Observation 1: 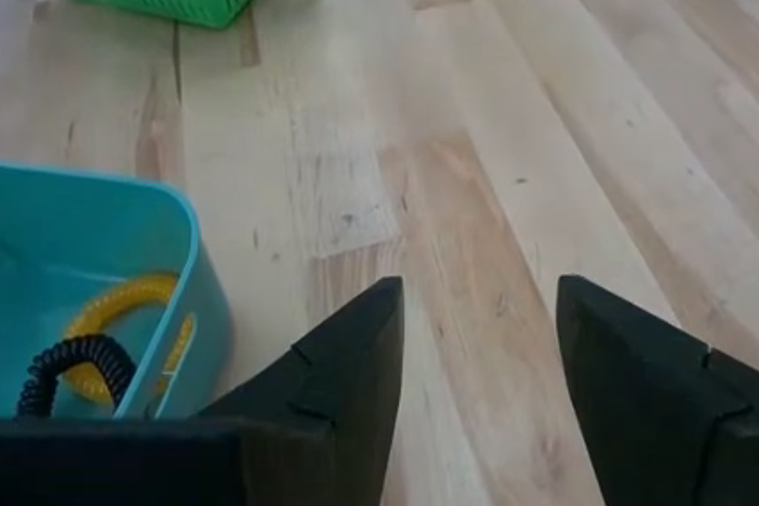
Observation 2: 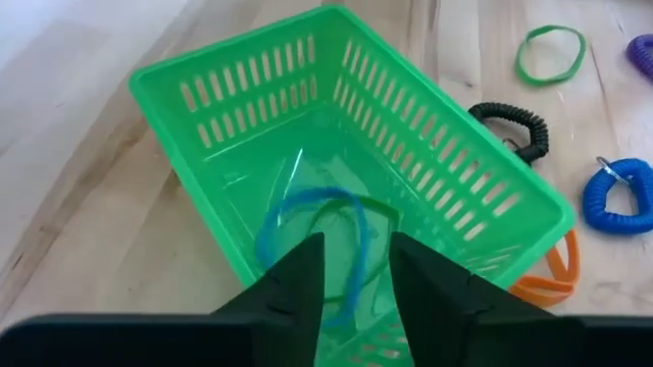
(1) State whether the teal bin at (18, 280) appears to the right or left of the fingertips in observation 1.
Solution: left
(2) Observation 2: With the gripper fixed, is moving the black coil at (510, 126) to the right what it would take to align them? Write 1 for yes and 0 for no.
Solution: 0
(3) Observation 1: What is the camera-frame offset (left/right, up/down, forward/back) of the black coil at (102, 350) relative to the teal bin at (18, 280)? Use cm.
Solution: right 5.9 centimetres / down 1.6 centimetres / back 4.4 centimetres
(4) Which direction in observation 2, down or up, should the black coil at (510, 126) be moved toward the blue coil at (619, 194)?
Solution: down
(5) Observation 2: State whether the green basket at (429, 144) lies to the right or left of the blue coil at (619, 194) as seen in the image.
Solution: left
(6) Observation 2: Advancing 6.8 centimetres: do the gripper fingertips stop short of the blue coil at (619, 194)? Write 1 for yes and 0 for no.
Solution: 1
